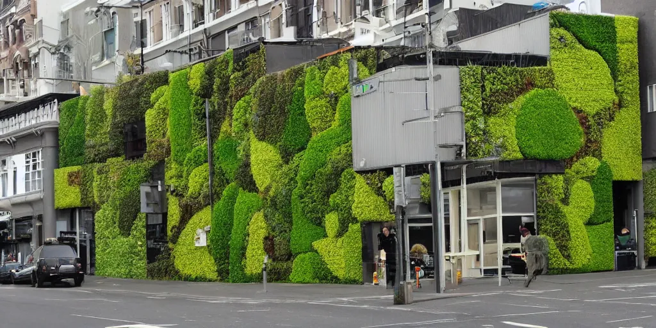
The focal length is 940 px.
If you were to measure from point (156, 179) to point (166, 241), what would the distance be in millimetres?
3160

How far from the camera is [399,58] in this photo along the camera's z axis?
3134 cm

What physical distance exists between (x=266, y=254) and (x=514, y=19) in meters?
13.3

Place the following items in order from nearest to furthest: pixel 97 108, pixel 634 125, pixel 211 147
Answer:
pixel 634 125
pixel 211 147
pixel 97 108

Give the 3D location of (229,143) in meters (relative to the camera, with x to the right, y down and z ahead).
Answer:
(-4.14, -0.87, 39.38)

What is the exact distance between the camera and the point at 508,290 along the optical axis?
83.3 ft

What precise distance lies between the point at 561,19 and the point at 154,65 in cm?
2837

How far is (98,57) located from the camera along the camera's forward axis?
6178cm

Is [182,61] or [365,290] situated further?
[182,61]

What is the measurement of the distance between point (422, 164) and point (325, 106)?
17.5ft

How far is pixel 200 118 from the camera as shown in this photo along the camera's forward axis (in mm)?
41469

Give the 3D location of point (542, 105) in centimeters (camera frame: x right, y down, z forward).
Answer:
(700, -191, 3075)

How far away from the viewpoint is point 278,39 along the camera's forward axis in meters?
43.3

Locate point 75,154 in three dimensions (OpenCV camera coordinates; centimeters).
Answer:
(-1371, -54, 5106)

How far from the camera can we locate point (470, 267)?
31.1 m

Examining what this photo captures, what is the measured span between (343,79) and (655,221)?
1190cm

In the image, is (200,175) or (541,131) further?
(200,175)

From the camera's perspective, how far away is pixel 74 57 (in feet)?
209

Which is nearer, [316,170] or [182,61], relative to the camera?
[316,170]

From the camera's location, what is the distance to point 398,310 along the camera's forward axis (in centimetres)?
2130

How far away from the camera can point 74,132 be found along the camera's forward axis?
5091cm

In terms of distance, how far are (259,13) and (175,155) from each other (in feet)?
33.3

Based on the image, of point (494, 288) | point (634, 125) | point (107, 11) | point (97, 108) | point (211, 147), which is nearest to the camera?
point (494, 288)
